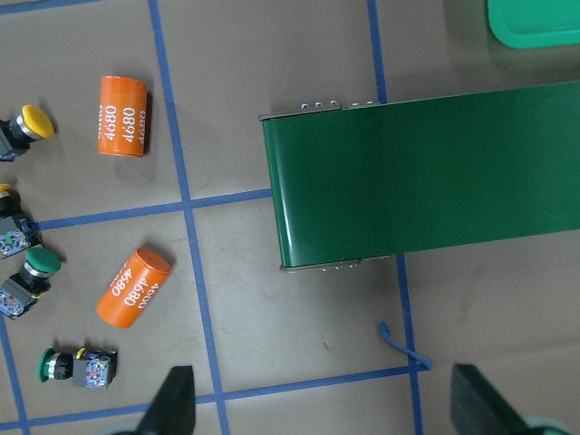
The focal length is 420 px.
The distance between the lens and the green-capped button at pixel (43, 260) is 46.1 cm.
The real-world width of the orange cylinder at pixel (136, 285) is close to 4.6 cm.
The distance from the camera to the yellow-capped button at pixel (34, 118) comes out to 44.5 cm.
